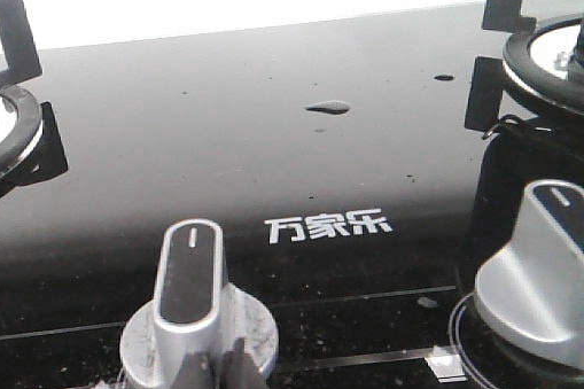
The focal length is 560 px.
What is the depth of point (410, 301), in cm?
18.4
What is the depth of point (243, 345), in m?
0.145
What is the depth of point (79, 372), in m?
0.171
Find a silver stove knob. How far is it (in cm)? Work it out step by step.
Location: (529, 287)
Endpoints: (528, 184), (528, 352)
Span in the image = 352 − 184 = 168 px
Physical span ≈ 4.7 cm
Depth = focal length × physical span ÷ span in the image = 560 × 4.7 ÷ 168 = 15.7 cm
